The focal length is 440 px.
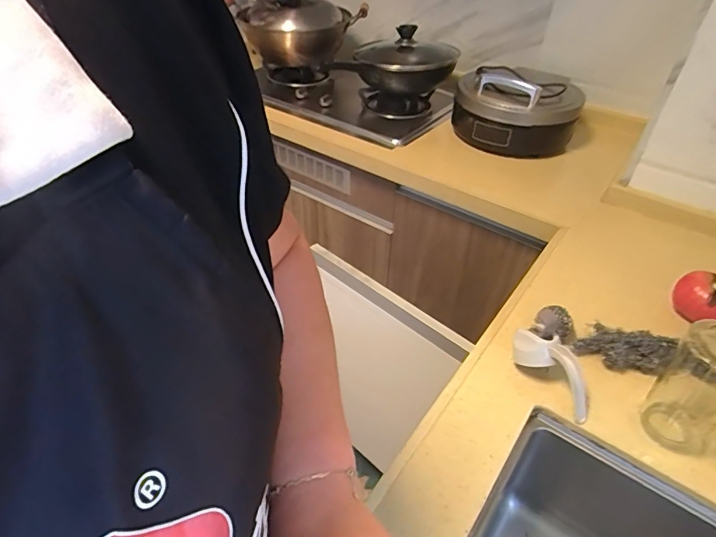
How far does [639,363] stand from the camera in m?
0.64

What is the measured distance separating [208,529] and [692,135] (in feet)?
3.26

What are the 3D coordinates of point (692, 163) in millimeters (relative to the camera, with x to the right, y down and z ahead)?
(643, -202, 854)

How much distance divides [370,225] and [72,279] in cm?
116.9

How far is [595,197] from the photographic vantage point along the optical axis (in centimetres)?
98.5

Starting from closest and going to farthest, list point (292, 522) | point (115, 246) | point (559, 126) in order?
1. point (115, 246)
2. point (292, 522)
3. point (559, 126)

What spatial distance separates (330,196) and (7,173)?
1221 millimetres

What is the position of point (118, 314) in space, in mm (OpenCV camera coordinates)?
(-77, 15, 142)

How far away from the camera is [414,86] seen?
3.993ft

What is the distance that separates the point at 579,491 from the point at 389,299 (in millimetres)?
416

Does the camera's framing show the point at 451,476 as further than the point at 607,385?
No

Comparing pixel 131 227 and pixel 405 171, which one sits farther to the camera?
pixel 405 171

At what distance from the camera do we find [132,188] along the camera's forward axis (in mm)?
144

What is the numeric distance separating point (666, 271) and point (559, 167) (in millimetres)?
368

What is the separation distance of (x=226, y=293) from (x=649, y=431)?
0.61m

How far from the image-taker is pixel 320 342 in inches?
13.16

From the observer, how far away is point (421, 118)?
52.73 inches

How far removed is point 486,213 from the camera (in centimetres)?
99.5

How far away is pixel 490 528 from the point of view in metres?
0.69

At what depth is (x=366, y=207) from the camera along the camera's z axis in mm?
1265

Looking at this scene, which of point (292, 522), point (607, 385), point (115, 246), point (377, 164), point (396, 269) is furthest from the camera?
point (396, 269)

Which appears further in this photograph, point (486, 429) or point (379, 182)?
point (379, 182)

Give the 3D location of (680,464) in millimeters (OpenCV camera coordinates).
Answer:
(392, 239, 542)
